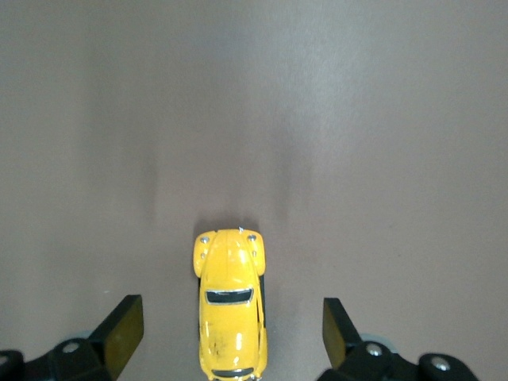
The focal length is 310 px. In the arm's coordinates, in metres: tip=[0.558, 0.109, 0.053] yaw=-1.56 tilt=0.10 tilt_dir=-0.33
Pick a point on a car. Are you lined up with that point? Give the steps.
Car: at (230, 314)
Going straight down, the gripper lands at: (236, 289)
Offset right in the picture ≈ -0.004 m
Offset up in the picture ≈ -0.015 m
Picture right, in the arm's axes = (cos(yaw), sin(yaw)) = (cos(-1.56), sin(-1.56)) = (0.011, -1.000)
Picture up, in the arm's axes = (-sin(yaw), cos(yaw)) = (1.000, 0.011)
Move = offset right × picture right + offset up × picture up = -0.004 × (0.011, -1.000) + (-0.015) × (1.000, 0.011) = (-0.015, 0.004) m
Target = tip + move = (0.558, 0.109) + (-0.015, 0.004) = (0.543, 0.113) m
Length of the move = √((-0.015)² + 0.004²) = 0.016 m
Lined up (within 0.02 m)? 0.016 < 0.02, so yes
